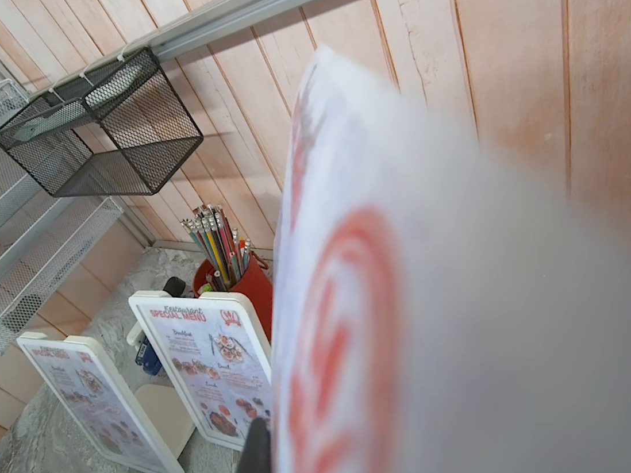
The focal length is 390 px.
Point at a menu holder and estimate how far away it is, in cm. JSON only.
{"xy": [137, 427], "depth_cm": 45.0}
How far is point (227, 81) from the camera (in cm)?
51.1
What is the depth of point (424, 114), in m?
0.397
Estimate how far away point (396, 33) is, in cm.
36.4
